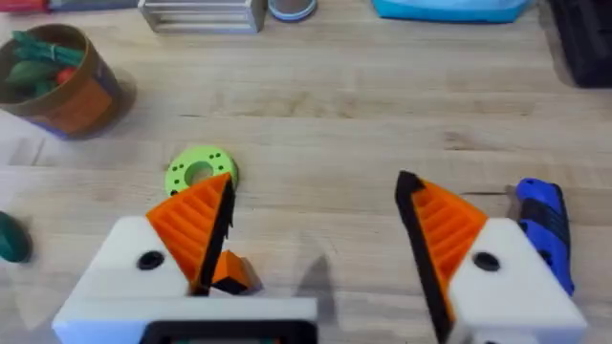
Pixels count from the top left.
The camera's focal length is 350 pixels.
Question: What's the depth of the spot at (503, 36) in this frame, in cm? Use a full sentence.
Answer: The spot at (503, 36) lies at roughly 51.7 cm from the camera.

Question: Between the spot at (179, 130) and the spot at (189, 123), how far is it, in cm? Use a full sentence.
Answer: The distance separating the spot at (189, 123) and the spot at (179, 130) is roughly 1.7 cm.

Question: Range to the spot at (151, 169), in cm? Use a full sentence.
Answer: The estimated depth of the spot at (151, 169) from the camera is 47.2 cm.

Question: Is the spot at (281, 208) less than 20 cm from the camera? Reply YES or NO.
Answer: NO

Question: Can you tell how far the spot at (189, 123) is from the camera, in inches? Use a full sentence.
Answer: From the viewpoint of this photo, the spot at (189, 123) is 19.7 in away.

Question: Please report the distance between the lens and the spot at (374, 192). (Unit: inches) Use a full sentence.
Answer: The z-distance from the camera to the spot at (374, 192) is 16.9 in.

